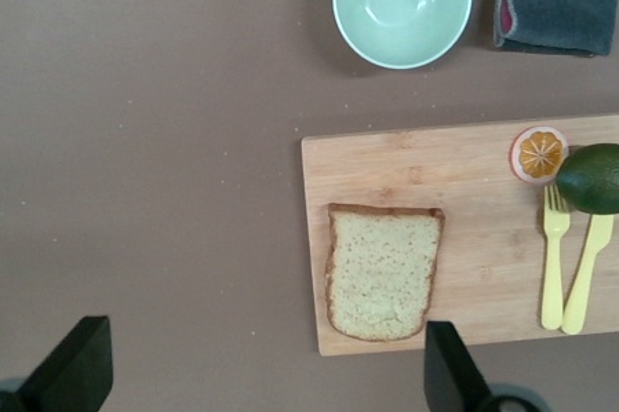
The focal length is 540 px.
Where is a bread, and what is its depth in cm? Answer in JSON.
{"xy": [382, 252], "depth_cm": 53.1}
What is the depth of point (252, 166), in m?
0.544
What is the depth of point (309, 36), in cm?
51.8
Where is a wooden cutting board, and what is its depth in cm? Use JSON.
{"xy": [452, 170], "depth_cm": 53.2}
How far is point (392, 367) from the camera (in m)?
0.591
